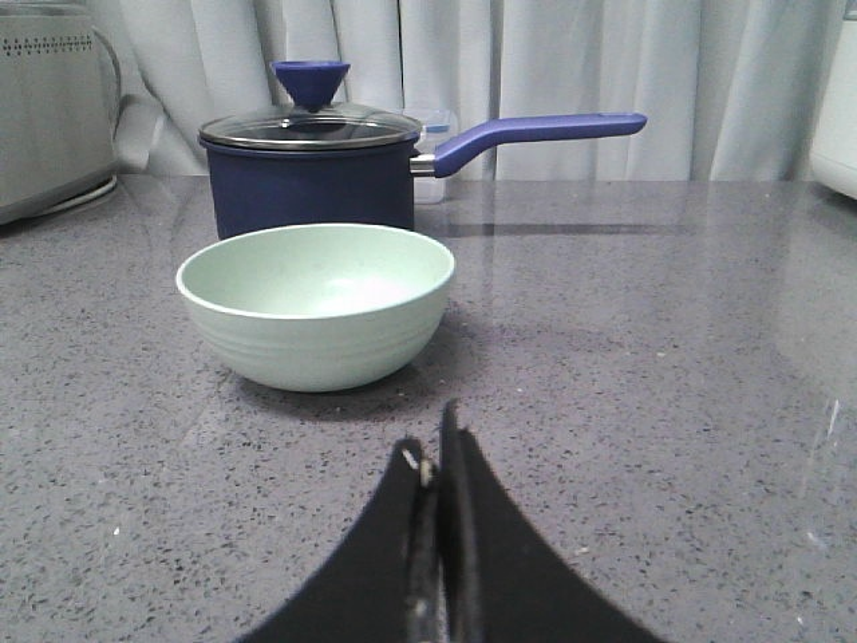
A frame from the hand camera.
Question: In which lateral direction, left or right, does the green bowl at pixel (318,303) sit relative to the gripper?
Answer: left

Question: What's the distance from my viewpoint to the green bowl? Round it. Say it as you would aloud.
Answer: thirty-nine centimetres

